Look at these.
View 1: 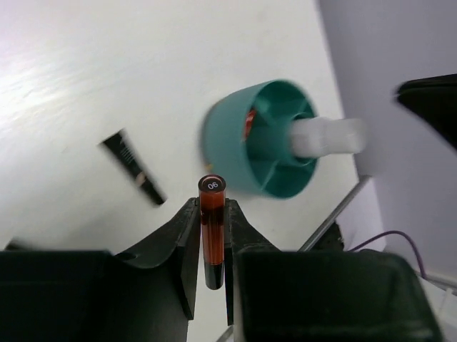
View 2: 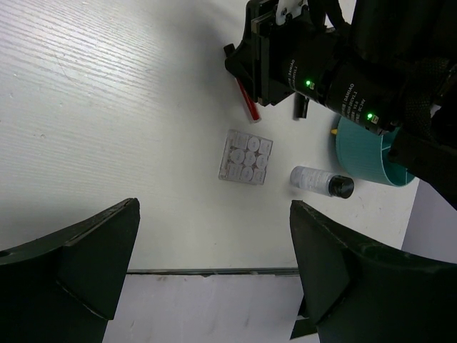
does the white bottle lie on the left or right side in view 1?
Right
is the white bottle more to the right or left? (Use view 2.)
Right
